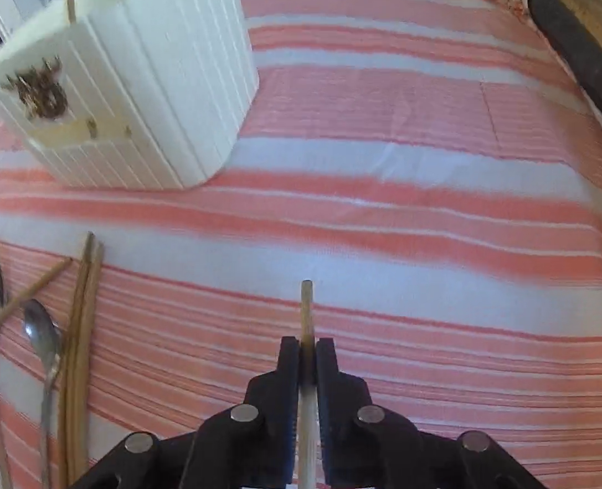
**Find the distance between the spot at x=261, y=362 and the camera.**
Around 0.147 meters.

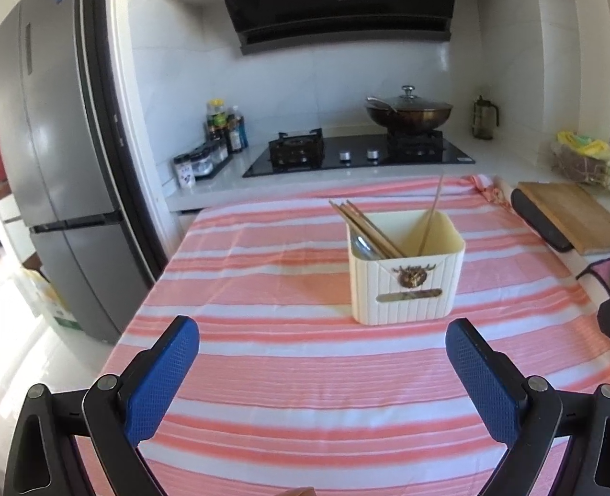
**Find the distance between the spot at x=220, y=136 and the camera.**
Around 1.166 meters.

